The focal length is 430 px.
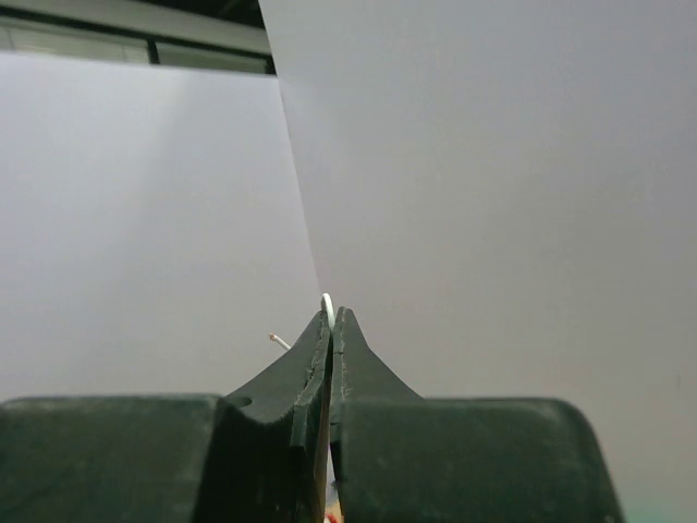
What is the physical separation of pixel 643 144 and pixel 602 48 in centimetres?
12.4

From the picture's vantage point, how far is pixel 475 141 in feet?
2.133

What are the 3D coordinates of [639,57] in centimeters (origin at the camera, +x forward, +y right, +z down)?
(48.5, 32.9, -23.6)

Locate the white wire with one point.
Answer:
(326, 305)

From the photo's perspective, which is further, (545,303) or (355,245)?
(355,245)

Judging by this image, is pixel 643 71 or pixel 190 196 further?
pixel 190 196

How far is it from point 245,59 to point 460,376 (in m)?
3.624

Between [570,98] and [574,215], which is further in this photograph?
[574,215]

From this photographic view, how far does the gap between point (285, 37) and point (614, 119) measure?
66.2 centimetres

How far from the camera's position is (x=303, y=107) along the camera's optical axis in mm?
909

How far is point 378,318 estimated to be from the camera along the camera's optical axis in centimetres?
89.5

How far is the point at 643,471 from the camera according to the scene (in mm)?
589

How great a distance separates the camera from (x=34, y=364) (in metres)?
0.611

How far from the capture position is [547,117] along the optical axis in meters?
0.569

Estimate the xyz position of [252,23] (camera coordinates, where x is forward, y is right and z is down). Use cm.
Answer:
(362.9, -83.9, -204.9)

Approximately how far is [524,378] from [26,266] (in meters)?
0.771

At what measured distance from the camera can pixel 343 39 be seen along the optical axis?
78.4 cm

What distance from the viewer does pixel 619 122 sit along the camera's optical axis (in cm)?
51.5
